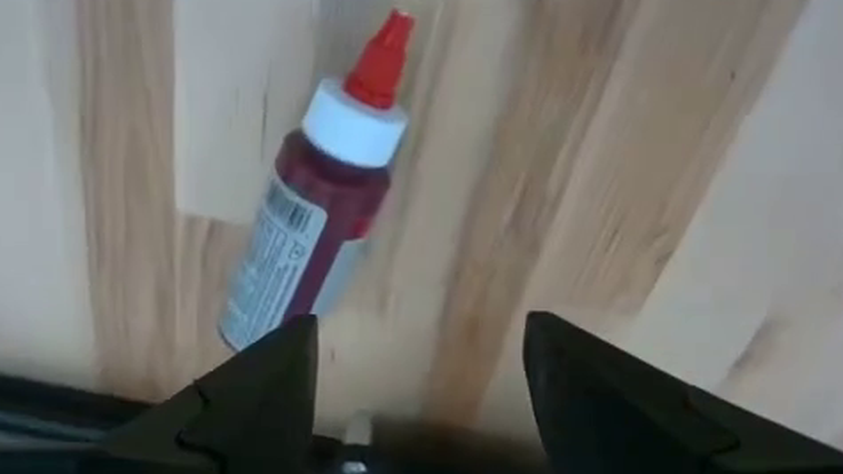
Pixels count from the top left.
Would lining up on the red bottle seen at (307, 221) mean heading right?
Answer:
Nope
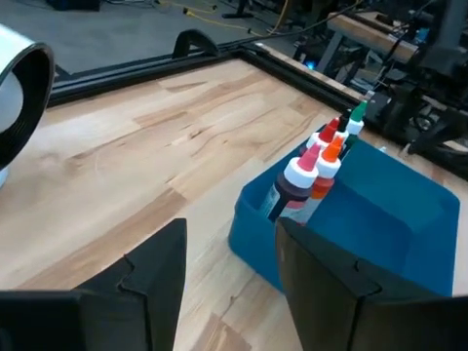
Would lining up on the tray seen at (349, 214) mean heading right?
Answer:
Yep
